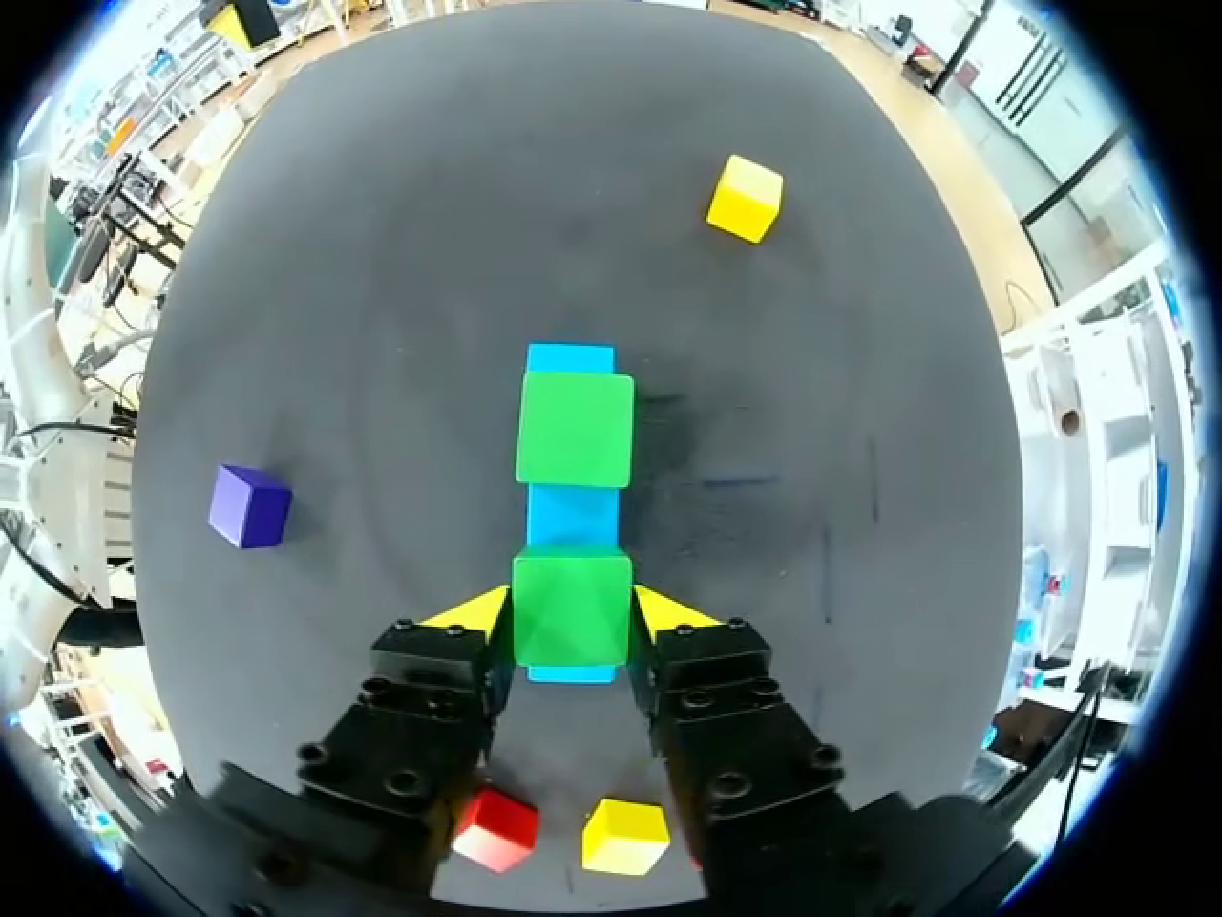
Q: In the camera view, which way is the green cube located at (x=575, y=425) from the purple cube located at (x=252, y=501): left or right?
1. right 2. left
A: 1
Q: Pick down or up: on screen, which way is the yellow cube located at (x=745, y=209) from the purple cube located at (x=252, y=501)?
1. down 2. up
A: 2
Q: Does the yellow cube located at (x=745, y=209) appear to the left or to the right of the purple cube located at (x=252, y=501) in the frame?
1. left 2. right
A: 2
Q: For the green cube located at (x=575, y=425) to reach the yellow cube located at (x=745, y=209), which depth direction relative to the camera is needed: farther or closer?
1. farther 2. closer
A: 1
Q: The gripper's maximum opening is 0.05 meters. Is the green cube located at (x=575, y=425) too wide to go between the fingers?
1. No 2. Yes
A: 1
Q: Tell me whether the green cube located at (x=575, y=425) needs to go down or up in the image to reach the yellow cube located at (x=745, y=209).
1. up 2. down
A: 1
